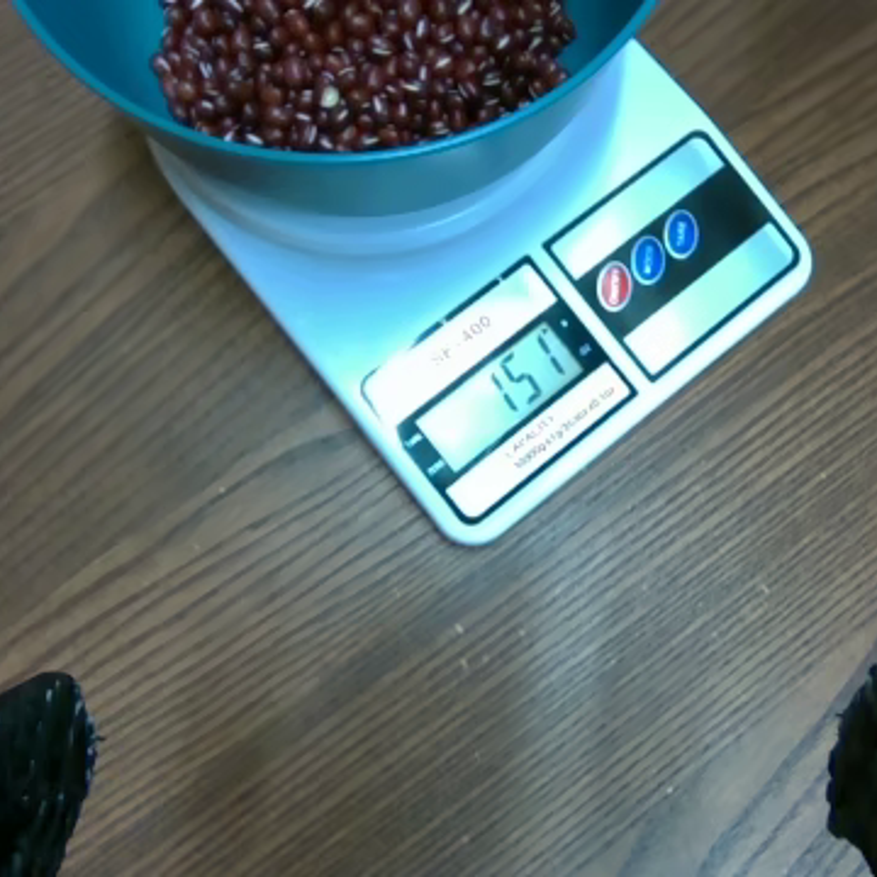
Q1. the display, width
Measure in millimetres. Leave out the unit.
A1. 21

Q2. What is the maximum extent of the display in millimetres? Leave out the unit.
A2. 51

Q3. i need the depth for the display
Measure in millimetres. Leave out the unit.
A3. 244

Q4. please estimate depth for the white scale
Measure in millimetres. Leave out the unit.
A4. 247

